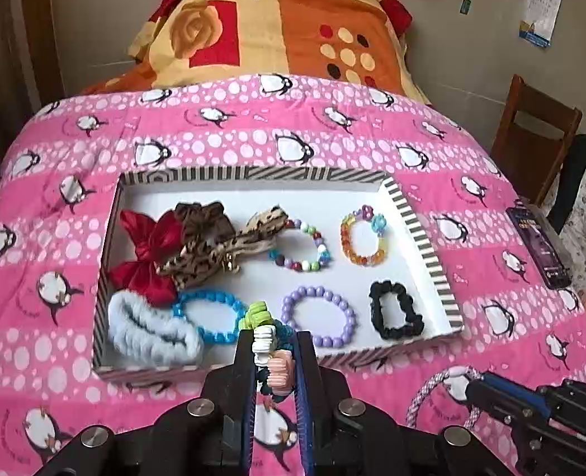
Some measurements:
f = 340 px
The depth at the surface at (360, 194) is 0.438 metres.
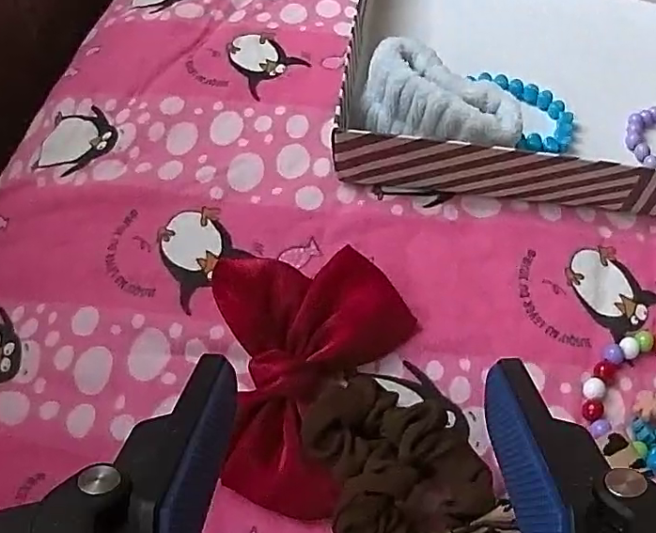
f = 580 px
The depth at the brown scrunchie seen at (393, 475) is 0.180 metres.
